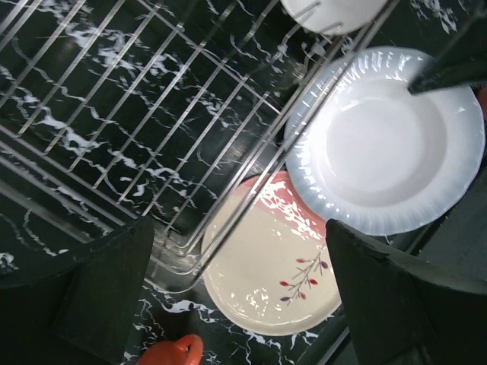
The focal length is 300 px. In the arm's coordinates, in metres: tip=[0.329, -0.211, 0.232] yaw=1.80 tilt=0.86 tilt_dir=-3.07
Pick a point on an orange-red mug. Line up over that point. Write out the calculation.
Orange-red mug: pixel (164, 353)
Spot straight below the gripper: (211, 196)
Gap right in the picture ≈ -0.053 m
Gap up in the picture ≈ -0.174 m
Picture right, in the arm's axes = (cos(yaw), sin(yaw)) = (cos(1.80), sin(1.80)) = (-0.227, 0.974)
Picture up, in the arm's axes = (-sin(yaw), cos(yaw)) = (-0.974, -0.227)
Move = gap right · picture right + gap up · picture up = -0.053 · (-0.227, 0.974) + (-0.174) · (-0.974, -0.227) = (0.182, -0.012) m
New position = tip + move = (0.329, -0.211) + (0.182, -0.012) = (0.511, -0.223) m
Distance to move = √(0.182² + (-0.012)²) = 0.182 m
Lined up already (within 0.02 m)? 0.182 ≥ 0.02, so no
